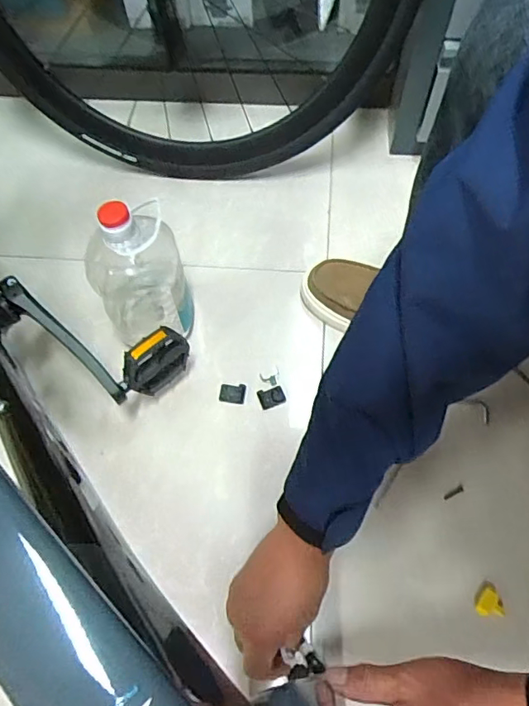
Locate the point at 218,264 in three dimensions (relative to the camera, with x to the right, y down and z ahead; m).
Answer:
(-0.073, -0.140, 0.821)

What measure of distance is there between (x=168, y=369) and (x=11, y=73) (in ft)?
1.70

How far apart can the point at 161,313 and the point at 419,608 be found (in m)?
0.53

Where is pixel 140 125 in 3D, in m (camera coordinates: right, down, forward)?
(-0.239, -0.441, 1.000)

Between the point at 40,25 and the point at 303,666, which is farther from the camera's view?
the point at 40,25

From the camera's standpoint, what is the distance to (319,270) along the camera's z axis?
0.76 m

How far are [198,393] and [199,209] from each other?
0.33 metres

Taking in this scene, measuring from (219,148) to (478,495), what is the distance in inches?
25.96

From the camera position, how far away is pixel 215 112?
98.4cm

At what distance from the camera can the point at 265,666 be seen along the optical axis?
452 mm

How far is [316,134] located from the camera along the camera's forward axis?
833 millimetres

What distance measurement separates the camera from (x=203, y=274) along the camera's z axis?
809mm

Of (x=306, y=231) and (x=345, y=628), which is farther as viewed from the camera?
(x=306, y=231)

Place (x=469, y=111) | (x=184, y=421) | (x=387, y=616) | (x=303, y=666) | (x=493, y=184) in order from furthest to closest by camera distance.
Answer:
(x=184, y=421) → (x=387, y=616) → (x=303, y=666) → (x=469, y=111) → (x=493, y=184)

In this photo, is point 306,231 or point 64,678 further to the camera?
point 306,231

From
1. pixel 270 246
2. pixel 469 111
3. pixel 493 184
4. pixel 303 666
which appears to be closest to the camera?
pixel 493 184

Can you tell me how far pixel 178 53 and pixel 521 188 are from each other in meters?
0.89

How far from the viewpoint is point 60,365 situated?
2.431 feet

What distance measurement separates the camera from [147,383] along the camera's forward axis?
2.202 ft

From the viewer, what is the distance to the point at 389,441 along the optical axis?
0.40 metres

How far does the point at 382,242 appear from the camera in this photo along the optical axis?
84.3cm

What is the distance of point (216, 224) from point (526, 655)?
0.72 metres

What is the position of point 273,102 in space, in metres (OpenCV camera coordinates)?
(0.016, -0.475, 0.977)
